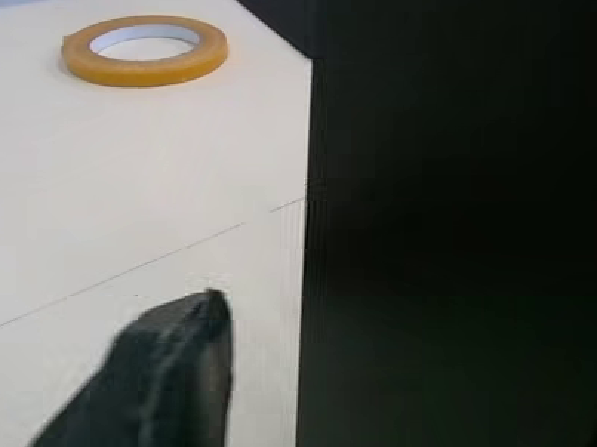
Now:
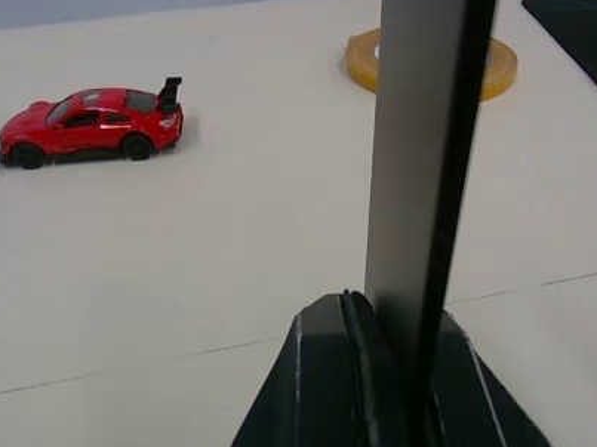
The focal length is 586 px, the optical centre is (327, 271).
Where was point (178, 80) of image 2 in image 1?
out of view
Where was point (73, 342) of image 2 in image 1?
out of view
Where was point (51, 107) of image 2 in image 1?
out of view
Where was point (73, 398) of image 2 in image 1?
out of view
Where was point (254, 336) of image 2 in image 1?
[12, 311]
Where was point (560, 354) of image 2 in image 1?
[292, 256]
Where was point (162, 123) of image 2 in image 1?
out of view
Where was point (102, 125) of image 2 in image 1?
out of view
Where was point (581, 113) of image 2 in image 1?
[287, 73]
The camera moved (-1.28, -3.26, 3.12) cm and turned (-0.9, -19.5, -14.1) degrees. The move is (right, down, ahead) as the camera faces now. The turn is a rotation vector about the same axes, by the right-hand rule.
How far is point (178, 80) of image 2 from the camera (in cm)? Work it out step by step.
Same point in image 1: out of view, so can't triangulate
Depth by eye: about 33.6 cm
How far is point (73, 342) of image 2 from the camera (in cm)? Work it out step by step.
Same point in image 1: out of view, so can't triangulate
Depth by eye: about 21.9 cm
